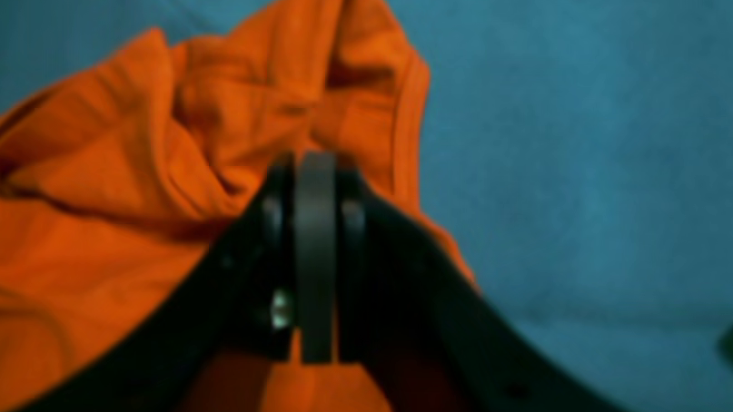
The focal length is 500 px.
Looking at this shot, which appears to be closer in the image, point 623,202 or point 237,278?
point 237,278

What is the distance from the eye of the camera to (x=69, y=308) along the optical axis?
0.163 m

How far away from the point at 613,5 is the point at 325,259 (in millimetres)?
147

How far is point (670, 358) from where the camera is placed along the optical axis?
159mm

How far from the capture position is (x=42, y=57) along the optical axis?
215mm

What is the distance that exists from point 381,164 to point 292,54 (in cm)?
4.9

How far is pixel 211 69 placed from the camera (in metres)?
0.156

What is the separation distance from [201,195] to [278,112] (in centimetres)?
3.6

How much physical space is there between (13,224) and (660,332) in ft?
0.721

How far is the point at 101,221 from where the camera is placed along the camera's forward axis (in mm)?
169

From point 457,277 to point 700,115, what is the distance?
133mm

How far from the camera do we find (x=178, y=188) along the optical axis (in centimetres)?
15.5

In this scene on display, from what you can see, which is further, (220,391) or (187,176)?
(187,176)

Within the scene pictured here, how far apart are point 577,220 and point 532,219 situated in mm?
14

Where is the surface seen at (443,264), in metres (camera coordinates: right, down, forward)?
(0.012, 0.009, 0.081)

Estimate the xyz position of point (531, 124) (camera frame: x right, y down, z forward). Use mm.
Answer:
(56, -28, 175)

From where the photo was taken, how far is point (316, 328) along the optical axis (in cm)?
9.3

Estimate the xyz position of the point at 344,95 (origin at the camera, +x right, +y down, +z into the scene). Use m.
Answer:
(-0.008, -0.038, 0.173)

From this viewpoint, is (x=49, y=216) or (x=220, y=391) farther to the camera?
(x=49, y=216)

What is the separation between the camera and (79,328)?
0.530 ft

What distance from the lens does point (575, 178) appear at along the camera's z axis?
0.170 meters
